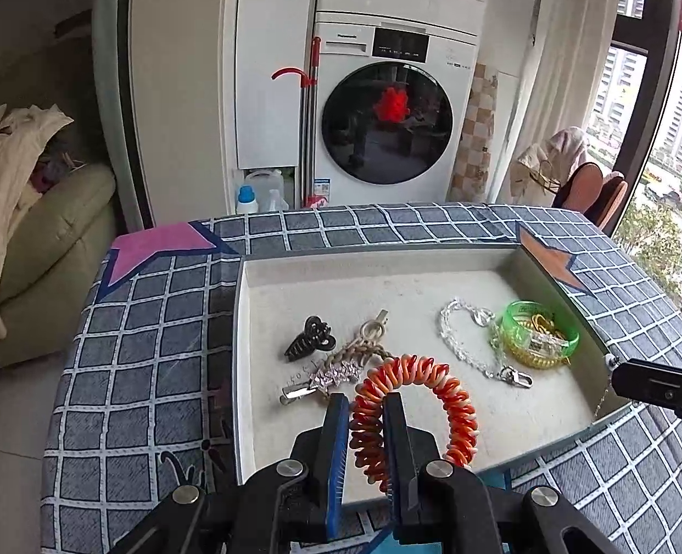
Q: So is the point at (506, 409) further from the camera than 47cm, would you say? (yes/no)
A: no
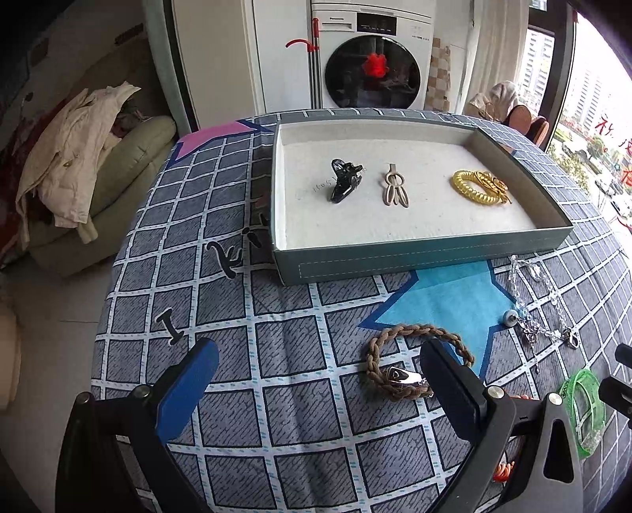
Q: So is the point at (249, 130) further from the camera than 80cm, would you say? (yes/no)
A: no
